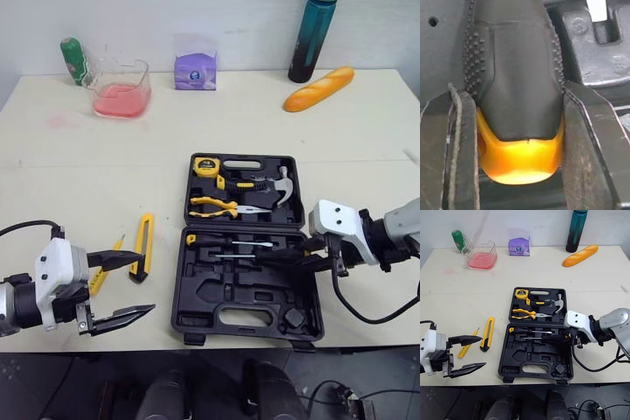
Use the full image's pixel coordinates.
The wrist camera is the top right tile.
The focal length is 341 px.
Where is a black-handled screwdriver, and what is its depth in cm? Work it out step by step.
Position in the image: (510, 48)
Opposite edges: (469, 16), (548, 15)
Span in pixels = sqrt((548 - 469)^2 + (16 - 15)^2) = 79 px
True span: about 2.2 cm
Distance from the camera = focal length * true span / span in pixels = 341 * 2.2 / 79 = 9.5 cm
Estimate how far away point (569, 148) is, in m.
0.079
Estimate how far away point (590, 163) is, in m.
0.067
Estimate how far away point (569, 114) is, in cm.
8.0
